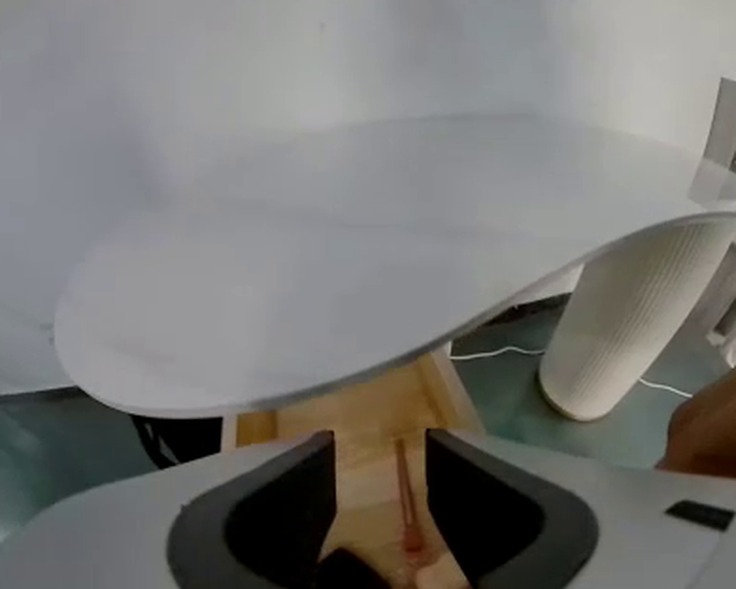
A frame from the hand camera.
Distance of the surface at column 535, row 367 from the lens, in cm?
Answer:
80.9 centimetres.
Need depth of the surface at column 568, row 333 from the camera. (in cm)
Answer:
58.8 centimetres.
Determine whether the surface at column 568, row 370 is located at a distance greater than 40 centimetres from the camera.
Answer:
Yes.
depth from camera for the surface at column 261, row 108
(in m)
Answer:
0.538 metres.
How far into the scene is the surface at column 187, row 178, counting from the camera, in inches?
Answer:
23.7 inches.
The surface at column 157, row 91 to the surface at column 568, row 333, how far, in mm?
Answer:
1093 millimetres.
